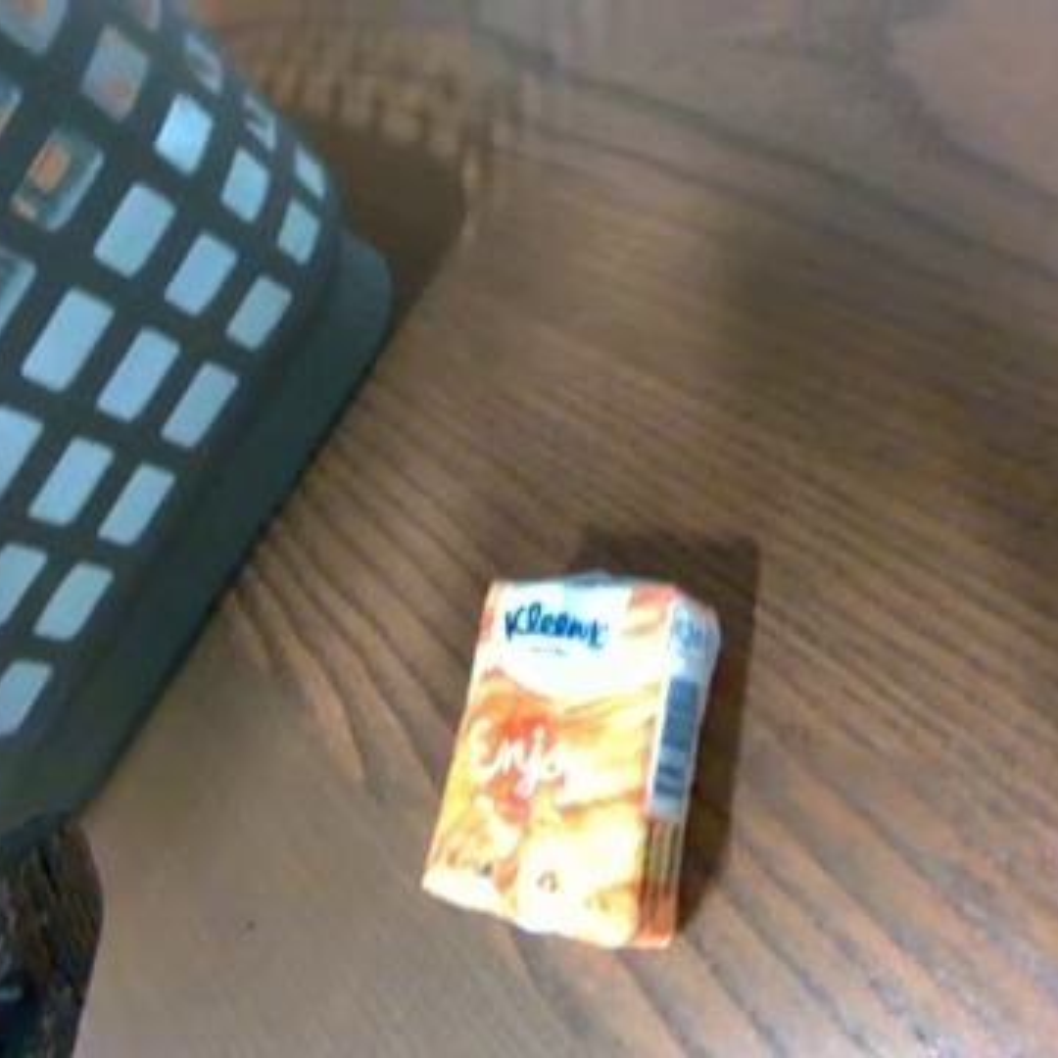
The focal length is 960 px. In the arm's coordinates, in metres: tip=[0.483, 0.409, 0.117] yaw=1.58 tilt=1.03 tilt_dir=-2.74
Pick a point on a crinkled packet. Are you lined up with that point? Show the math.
Crinkled packet: pixel (553, 853)
Spot straight below the gripper: (888, 950)
Error right in the image ~ -0.057 m
Error up in the image ~ 0.019 m
Image right, in the arm's axes = (cos(yaw), sin(yaw)) = (cos(1.58), sin(1.58)) = (-0.009, 1.000)
Image up, in the arm's axes = (-sin(yaw), cos(yaw)) = (-1.000, -0.009)
Move = error right * image right + error up * image up = -0.057 * (-0.009, 1.000) + 0.019 * (-1.000, -0.009) = (-0.018, -0.057) m
New position = tip + move = (0.483, 0.409) + (-0.018, -0.057) = (0.465, 0.352) m
Distance to move = sqrt((-0.018)**2 + (-0.057)**2) = 0.060 m
Lined up (within 0.02 m)? 0.060 >= 0.02, so no
